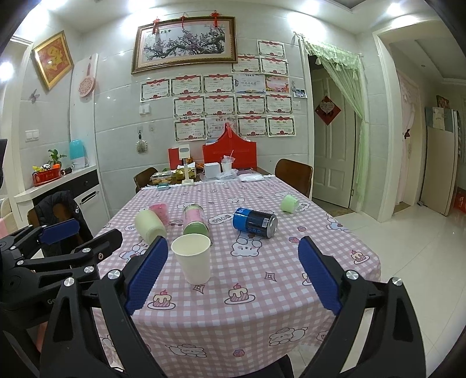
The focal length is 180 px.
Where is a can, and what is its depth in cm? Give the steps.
Pixel: (259, 223)
Opposite edges: (233, 218), (276, 227)
Apparent size = sqrt((276 - 233)**2 + (227 - 218)**2) = 44 px
Physical size ~ 12.0 cm
Depth = focal length * physical size / apparent size = 180 * 12.0 / 44 = 49.1 cm
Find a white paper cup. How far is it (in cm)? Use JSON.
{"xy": [191, 248], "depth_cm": 34.0}
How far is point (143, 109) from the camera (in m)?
1.322
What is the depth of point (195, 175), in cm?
116.7
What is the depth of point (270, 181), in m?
0.997
